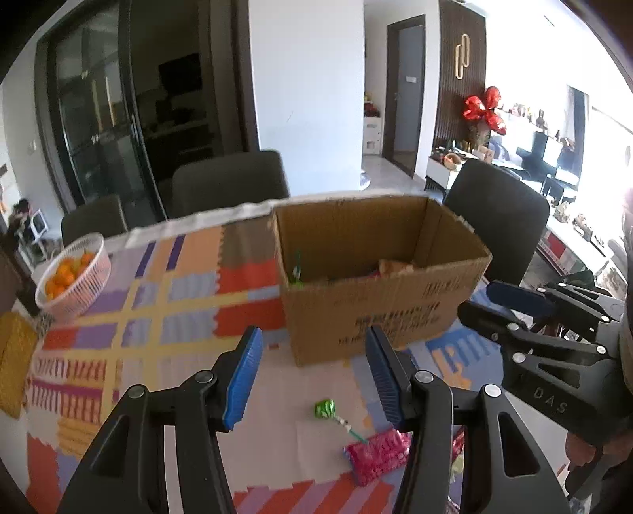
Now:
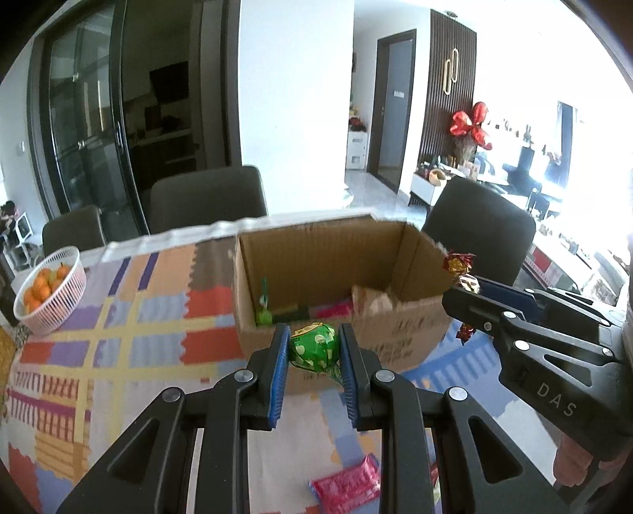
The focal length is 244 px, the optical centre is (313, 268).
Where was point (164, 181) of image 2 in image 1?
[185, 168]
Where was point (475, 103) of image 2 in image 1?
[487, 87]
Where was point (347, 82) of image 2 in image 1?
[361, 68]
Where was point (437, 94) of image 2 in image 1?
[449, 79]
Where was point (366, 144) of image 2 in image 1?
[380, 130]
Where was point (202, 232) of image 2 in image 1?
[227, 214]
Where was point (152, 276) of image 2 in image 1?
[180, 257]
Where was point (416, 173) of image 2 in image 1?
[431, 157]
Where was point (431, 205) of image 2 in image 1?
[447, 188]
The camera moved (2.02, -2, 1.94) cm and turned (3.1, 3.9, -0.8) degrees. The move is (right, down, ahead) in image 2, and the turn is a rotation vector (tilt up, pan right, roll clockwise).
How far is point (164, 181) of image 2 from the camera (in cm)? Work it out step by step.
Same point in image 1: (185, 168)
Lens distortion: too large to triangulate
Estimated depth ~ 61.5 cm
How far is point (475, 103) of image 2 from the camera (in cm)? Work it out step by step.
Same point in image 1: (487, 87)
Lens distortion: too large to triangulate
Estimated depth ~ 177.4 cm
